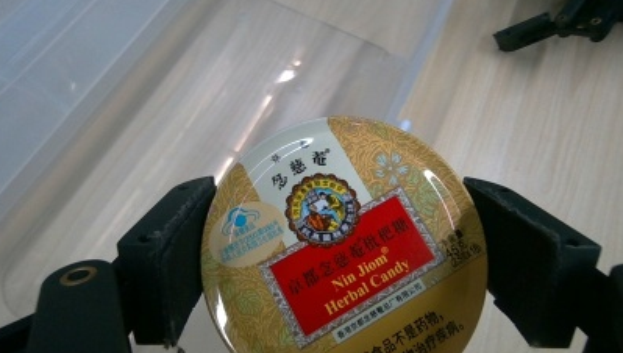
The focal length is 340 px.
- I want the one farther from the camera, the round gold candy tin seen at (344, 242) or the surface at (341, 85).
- the surface at (341, 85)
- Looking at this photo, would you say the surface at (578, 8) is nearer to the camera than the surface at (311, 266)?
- no
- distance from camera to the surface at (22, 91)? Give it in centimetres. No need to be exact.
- around 26 centimetres
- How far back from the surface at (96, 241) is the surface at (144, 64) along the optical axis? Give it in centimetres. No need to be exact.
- around 5 centimetres
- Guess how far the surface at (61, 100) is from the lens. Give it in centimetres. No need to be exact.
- around 26 centimetres
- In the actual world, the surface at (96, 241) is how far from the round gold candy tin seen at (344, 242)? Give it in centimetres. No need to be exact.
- around 22 centimetres
